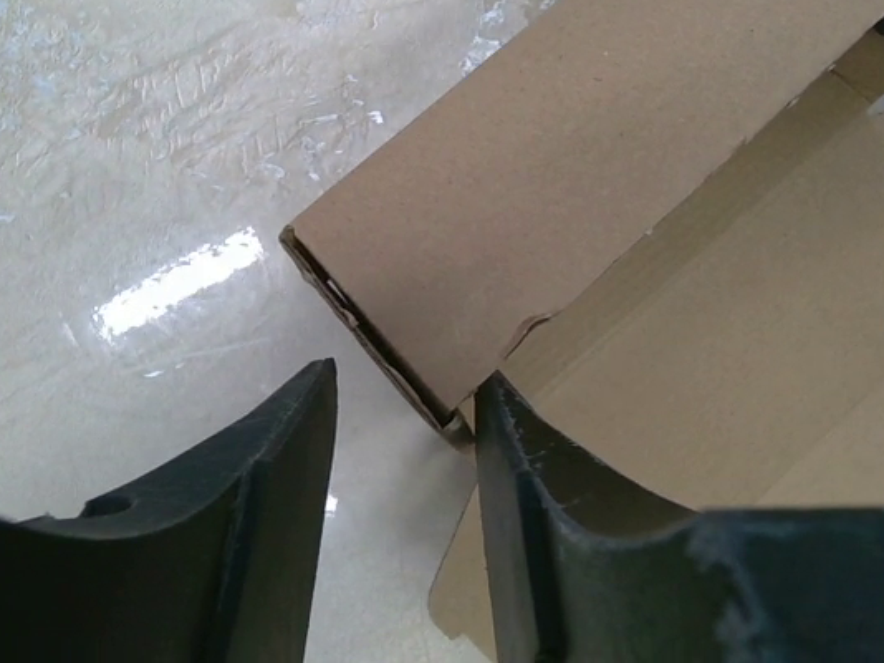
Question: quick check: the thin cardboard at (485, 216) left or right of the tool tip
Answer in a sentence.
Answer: With respect to the fingers, the thin cardboard at (485, 216) is located on the right.

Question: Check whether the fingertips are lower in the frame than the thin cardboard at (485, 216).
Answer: Yes.

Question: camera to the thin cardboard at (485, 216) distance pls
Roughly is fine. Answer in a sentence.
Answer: From where the picture was taken, the thin cardboard at (485, 216) is about 5in away.

